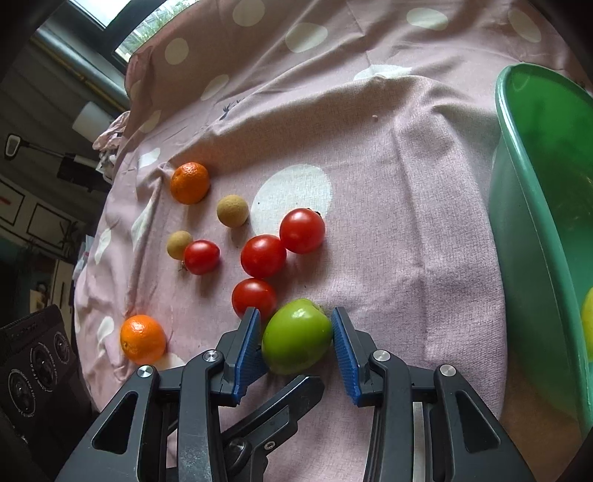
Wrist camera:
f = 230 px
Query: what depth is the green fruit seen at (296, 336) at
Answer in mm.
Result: 101 millimetres
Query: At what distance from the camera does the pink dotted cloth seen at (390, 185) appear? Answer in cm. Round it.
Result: 13 centimetres
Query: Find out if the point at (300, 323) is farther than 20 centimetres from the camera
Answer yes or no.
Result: no
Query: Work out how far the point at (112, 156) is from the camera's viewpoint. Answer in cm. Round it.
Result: 45 centimetres
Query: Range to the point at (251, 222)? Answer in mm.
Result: 181 millimetres
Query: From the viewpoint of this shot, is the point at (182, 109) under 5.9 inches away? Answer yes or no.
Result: no
